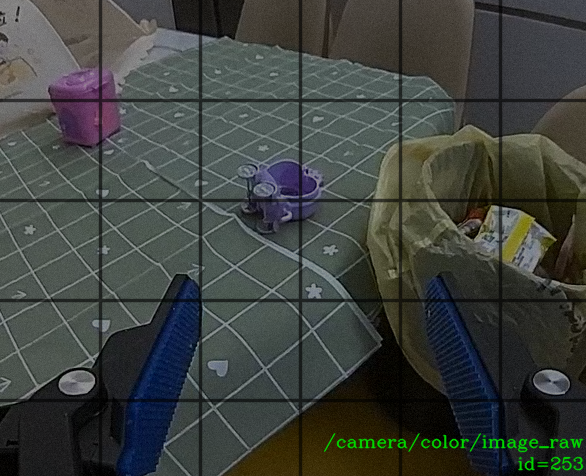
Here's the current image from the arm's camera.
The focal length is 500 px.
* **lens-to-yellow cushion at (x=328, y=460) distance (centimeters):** 53.1
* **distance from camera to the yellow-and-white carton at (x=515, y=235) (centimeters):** 42.7
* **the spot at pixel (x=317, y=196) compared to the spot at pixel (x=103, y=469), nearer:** spot at pixel (x=103, y=469)
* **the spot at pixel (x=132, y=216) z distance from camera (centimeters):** 51.7
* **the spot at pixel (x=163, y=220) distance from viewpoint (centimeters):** 50.5
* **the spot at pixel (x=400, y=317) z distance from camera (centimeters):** 38.5
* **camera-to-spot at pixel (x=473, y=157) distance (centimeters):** 48.1
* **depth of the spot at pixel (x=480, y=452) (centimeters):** 8.0
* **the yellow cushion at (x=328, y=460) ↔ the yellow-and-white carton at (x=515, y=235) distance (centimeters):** 31.7
